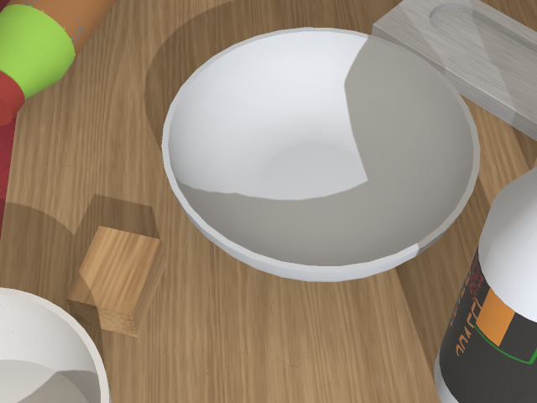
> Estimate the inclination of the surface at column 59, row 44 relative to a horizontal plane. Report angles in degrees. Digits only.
65
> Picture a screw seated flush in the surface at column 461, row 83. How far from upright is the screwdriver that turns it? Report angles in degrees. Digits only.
89
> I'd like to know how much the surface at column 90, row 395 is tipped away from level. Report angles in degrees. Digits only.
74
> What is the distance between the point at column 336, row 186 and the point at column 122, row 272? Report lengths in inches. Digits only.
4.7
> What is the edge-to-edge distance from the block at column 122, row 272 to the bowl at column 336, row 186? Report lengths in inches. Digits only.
0.7
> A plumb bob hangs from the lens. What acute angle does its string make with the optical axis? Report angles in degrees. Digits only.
36
